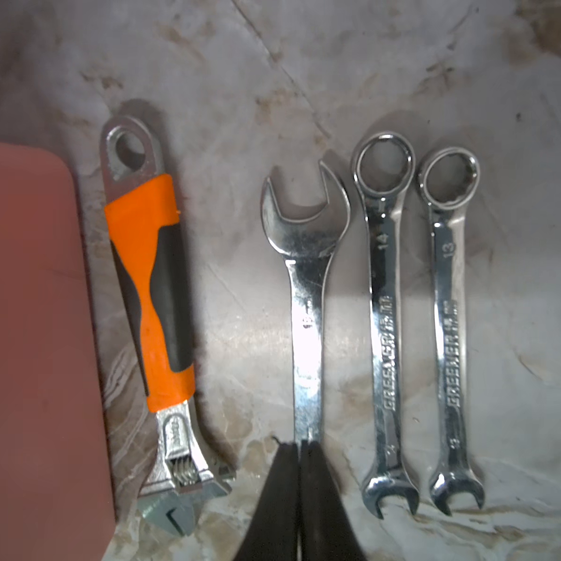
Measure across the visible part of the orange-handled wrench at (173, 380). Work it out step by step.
Physical span ~ 19.8 cm
Endpoints: (143, 124), (191, 531)
Apparent span = sqrt((191 - 143)**2 + (531 - 124)**2) = 410 px
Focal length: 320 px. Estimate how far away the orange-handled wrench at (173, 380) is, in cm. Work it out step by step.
Distance = focal length * physical span / apparent span = 320 * 19.8 / 410 = 15.5 cm
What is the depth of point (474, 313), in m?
0.134
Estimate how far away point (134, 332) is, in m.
0.139
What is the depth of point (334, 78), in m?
0.112
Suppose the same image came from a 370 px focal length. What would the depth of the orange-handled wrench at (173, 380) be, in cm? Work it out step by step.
Distance = focal length * physical span / apparent span = 370 * 19.8 / 410 = 17.9 cm
